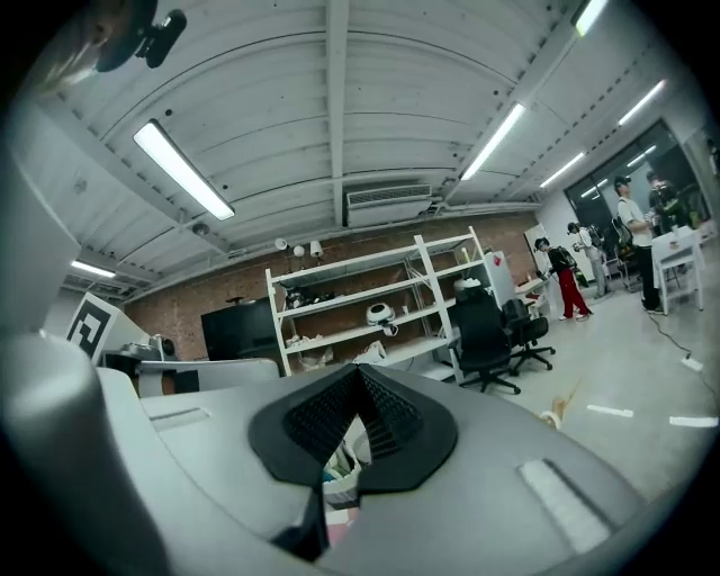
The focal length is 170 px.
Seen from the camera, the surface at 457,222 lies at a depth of 310 centimeters.
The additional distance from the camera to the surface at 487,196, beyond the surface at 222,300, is 88 centimeters.
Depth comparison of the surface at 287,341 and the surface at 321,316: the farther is the surface at 321,316.
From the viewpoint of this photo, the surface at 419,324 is 253 centimeters away.
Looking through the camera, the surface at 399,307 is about 255 centimeters away.
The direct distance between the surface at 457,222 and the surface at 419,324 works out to 224 centimeters.
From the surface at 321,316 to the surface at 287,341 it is 69 centimeters.
